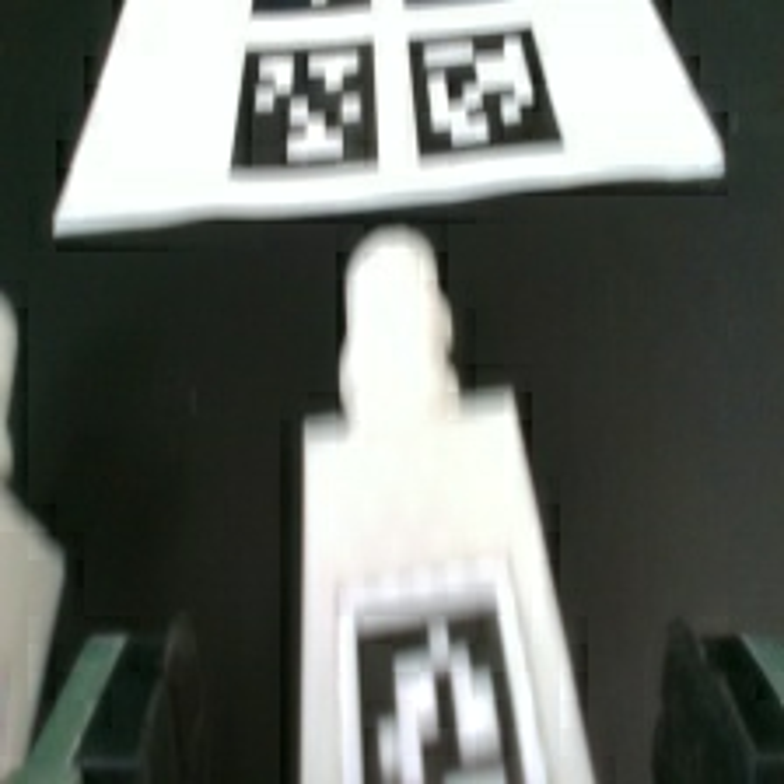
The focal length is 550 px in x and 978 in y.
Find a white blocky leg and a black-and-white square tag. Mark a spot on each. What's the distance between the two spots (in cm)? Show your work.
White blocky leg: at (421, 530), depth ≈ 8.3 cm
Black-and-white square tag: at (299, 106), depth ≈ 19.4 cm
Difference in the image plane ≈ 7.7 cm
Depth difference = 19.4 - 8.3 = 11.1 cm
Distance = sqrt(difference in the image plane^2 + depth difference^2) = sqrt(7.7^2 + 11.1^2) = 13.5 cm
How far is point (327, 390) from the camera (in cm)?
14.1
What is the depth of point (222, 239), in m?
0.17
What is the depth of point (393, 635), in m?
0.08
